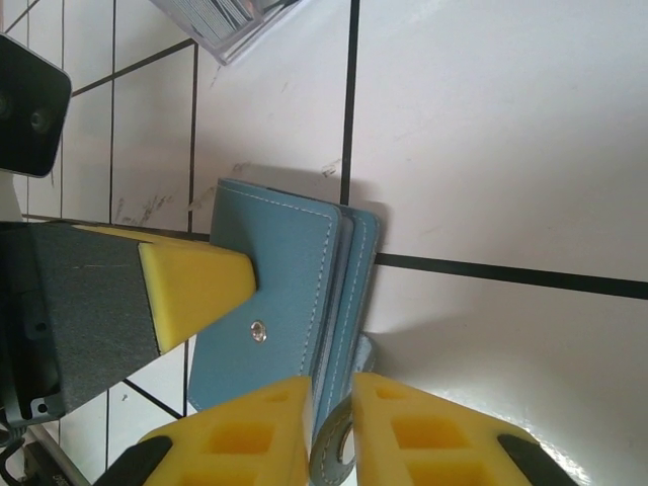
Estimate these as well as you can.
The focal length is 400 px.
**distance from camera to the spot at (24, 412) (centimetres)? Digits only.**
12.4

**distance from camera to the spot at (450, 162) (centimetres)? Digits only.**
11.8

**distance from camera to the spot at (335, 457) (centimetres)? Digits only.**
11.5

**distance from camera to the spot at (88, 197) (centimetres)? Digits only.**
29.6

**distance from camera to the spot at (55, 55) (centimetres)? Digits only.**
34.0

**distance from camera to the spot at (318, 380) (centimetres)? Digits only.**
13.6

